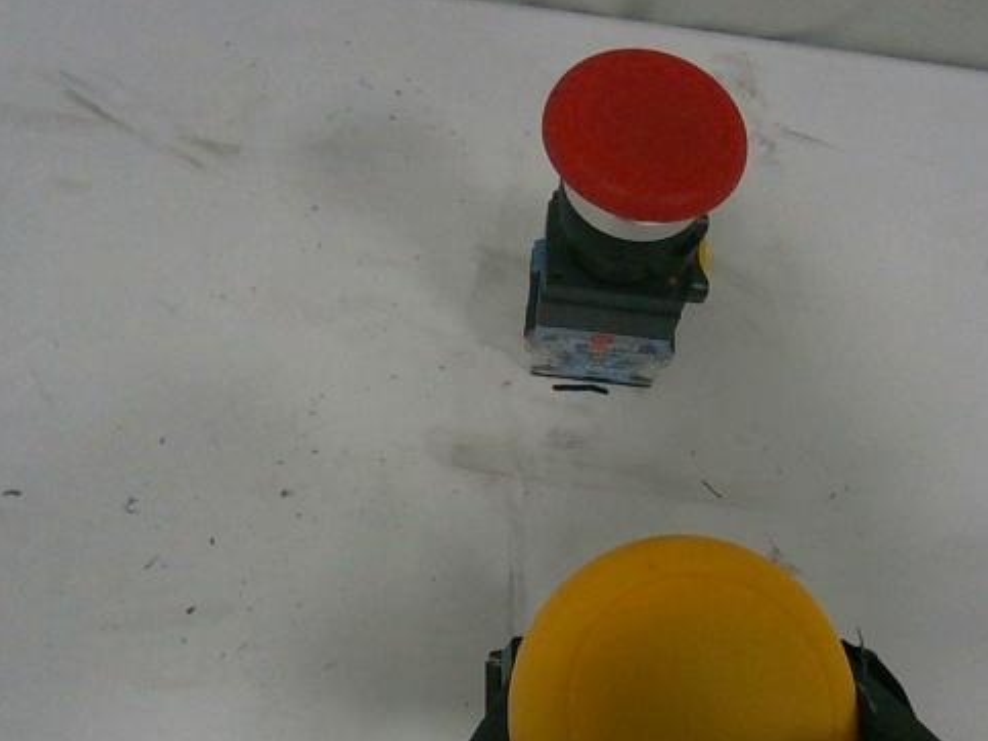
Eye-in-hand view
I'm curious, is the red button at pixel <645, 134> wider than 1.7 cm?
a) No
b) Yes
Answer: b
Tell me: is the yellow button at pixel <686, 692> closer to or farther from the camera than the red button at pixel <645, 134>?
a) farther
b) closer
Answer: b
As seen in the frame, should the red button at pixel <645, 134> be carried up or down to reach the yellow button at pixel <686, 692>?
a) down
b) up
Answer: a
